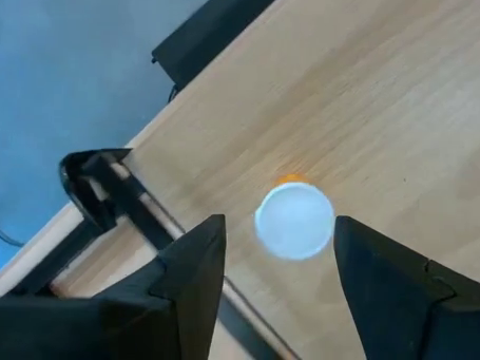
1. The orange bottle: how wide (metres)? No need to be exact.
0.03
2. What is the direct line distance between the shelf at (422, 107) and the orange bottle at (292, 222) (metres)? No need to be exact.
0.10
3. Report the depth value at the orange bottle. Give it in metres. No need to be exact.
0.12
